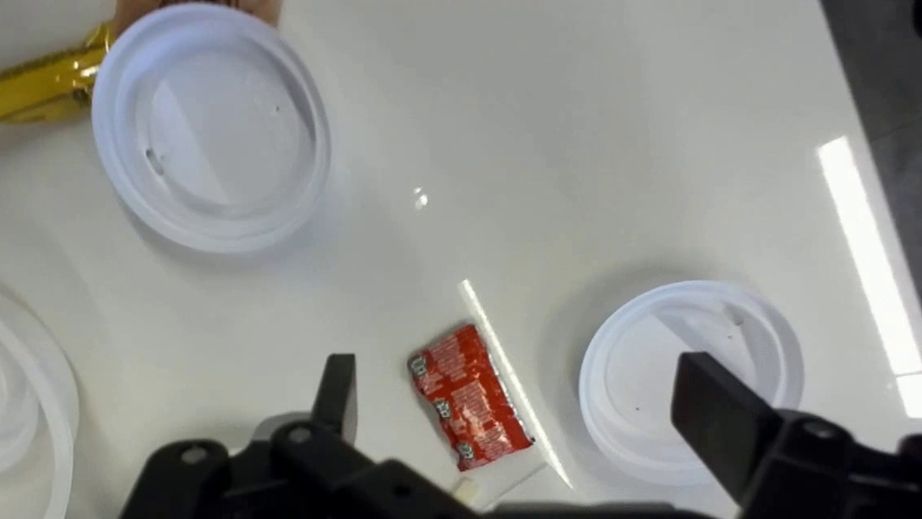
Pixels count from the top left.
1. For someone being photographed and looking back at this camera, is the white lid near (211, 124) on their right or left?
Right
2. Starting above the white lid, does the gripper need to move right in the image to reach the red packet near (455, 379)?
Yes
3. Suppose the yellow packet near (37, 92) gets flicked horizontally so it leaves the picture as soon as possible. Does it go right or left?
Left
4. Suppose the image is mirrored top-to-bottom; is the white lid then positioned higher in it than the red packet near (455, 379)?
No
